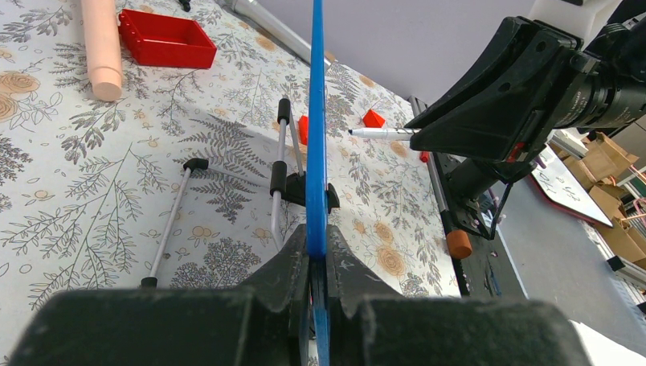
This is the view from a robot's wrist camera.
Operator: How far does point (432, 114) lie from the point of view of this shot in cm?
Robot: 28.4 cm.
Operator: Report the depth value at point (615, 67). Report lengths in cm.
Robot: 27.2 cm.
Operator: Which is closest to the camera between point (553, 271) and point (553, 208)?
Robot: Point (553, 271).
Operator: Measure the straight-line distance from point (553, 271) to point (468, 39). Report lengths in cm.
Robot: 49.5 cm.
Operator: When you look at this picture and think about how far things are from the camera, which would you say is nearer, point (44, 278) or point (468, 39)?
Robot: Point (44, 278).
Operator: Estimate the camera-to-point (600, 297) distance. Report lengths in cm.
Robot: 63.4 cm.
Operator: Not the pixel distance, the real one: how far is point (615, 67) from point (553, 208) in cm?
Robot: 66.3 cm.
